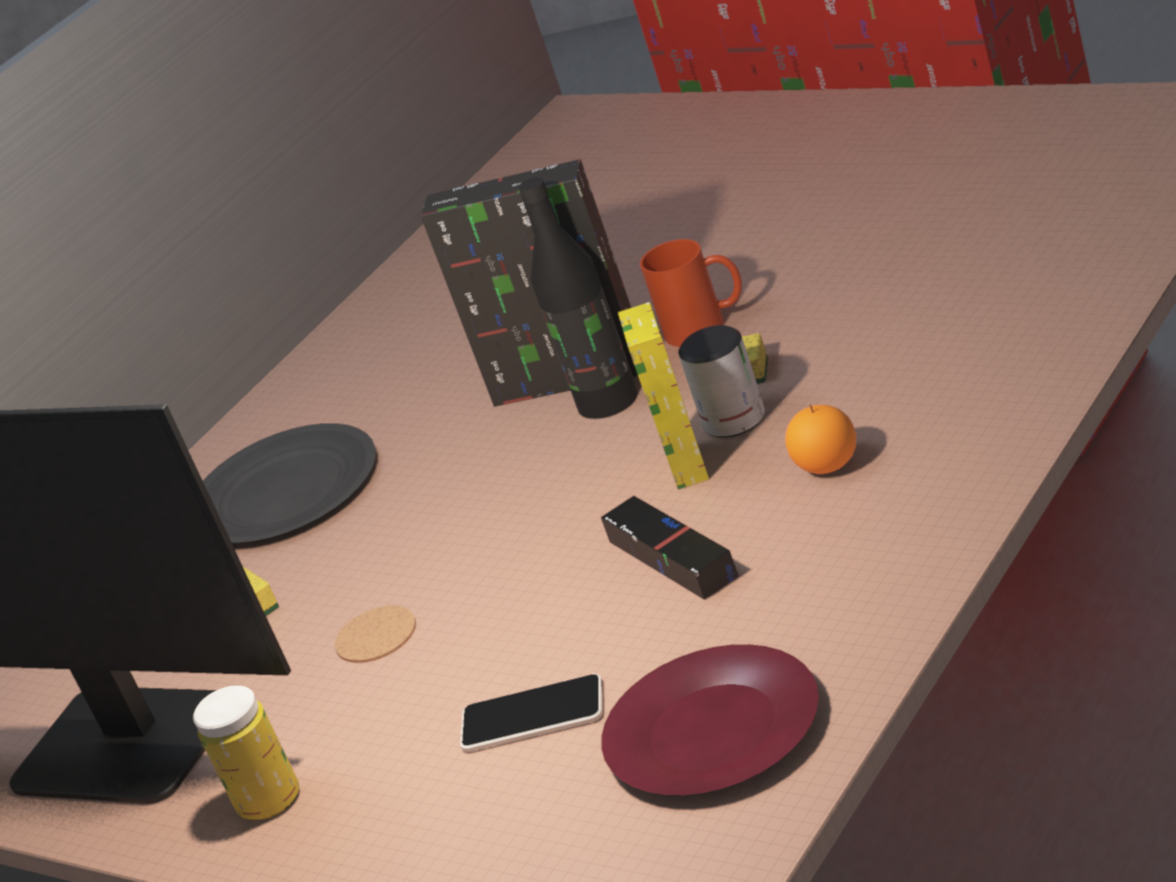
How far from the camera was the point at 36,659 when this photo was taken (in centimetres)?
255.4

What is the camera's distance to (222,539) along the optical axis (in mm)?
2323

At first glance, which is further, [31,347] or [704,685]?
[31,347]

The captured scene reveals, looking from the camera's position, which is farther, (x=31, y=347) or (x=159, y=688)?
(x=31, y=347)

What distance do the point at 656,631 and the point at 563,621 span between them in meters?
0.12

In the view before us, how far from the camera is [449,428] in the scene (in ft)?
9.69

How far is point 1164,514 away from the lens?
11.712 ft

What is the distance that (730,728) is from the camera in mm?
2304

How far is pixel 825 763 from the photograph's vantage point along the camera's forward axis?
7.304 ft

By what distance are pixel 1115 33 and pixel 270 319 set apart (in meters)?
2.39

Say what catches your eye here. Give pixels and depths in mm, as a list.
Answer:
- box [669, 547]: 2530 mm

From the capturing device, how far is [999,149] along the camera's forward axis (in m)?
3.12

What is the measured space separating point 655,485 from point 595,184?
0.81 meters

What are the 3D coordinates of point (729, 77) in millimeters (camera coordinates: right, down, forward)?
(215, -551, 3657)

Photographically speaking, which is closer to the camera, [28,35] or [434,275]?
[434,275]

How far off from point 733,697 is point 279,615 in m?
0.62

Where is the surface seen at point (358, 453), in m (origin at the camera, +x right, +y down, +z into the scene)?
(-0.281, 0.015, 2.944)

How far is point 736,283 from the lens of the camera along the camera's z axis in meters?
2.93
